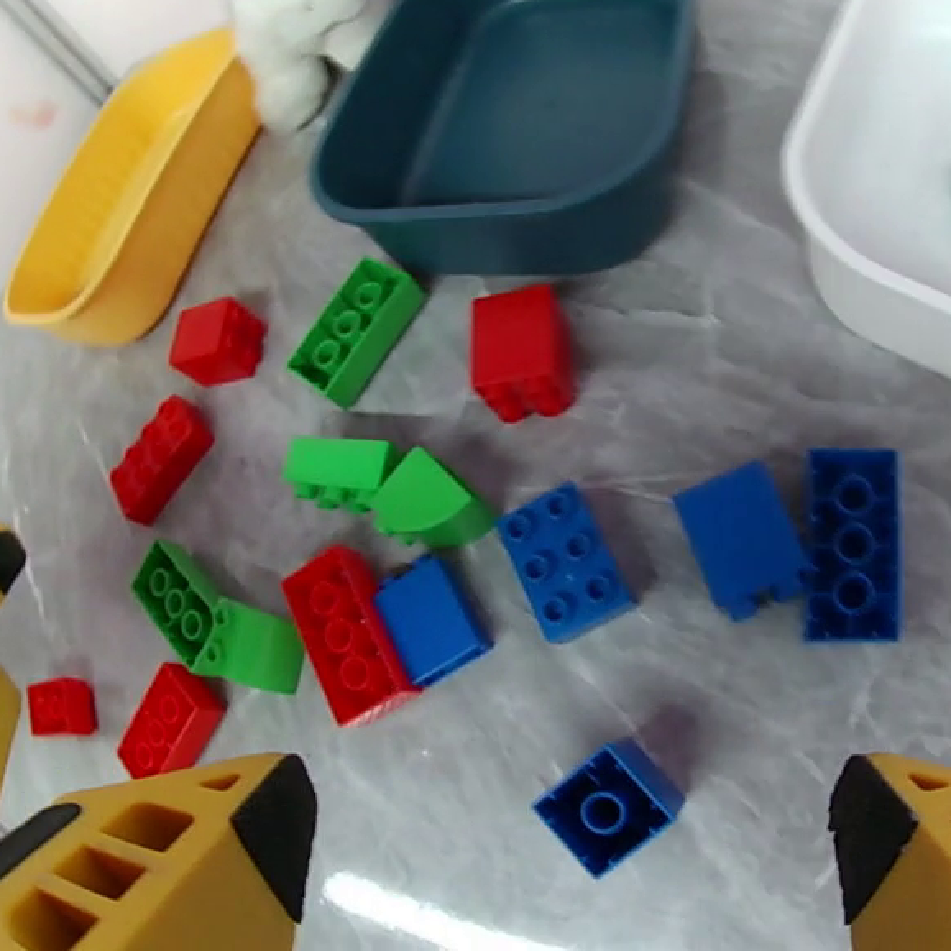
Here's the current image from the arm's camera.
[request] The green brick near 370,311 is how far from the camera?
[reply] about 29.5 centimeters
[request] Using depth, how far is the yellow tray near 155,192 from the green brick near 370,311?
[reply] about 17.5 centimeters
